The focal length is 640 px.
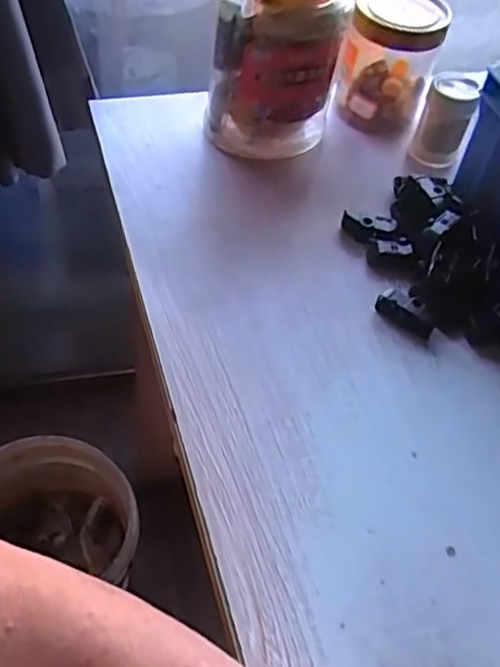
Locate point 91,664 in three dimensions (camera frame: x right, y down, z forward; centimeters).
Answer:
(-6.9, 14.5, 27.5)

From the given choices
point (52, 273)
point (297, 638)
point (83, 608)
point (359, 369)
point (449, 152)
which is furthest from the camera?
point (52, 273)

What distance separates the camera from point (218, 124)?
60.0 centimetres

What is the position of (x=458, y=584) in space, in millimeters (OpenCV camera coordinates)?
(121, 146, 371)

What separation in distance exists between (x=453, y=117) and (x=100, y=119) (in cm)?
32.4

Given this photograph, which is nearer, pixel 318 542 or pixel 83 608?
pixel 83 608

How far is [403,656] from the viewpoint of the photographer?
344mm

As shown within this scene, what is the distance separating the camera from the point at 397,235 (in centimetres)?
53.3

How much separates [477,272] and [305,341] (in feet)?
0.456

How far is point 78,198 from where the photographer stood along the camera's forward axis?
108.3cm

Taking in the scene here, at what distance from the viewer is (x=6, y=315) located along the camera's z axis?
4.680ft

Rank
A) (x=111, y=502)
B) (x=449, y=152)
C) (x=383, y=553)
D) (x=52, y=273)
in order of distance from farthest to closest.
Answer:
(x=52, y=273)
(x=111, y=502)
(x=449, y=152)
(x=383, y=553)

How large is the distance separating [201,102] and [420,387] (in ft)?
1.179

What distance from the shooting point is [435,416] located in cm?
44.4

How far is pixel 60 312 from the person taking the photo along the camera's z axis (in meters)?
1.460

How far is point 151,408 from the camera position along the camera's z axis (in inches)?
47.94

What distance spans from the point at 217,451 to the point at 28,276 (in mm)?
1112

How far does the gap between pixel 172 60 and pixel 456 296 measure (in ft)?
2.714

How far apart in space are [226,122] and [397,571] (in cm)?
41.5

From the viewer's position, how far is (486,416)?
1.473ft

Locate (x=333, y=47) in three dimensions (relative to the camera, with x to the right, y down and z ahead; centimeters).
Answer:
(6.9, -23.5, 53.7)

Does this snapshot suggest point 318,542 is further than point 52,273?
No

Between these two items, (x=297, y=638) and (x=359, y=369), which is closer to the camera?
(x=297, y=638)
